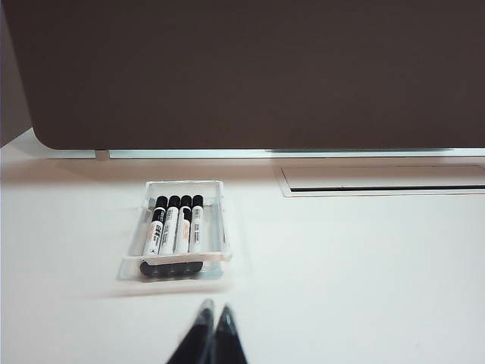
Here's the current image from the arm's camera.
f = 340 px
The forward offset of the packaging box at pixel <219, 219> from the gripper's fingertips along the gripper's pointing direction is 11 in.
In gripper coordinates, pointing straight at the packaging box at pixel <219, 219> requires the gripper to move down.
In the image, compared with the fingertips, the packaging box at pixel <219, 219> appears higher.
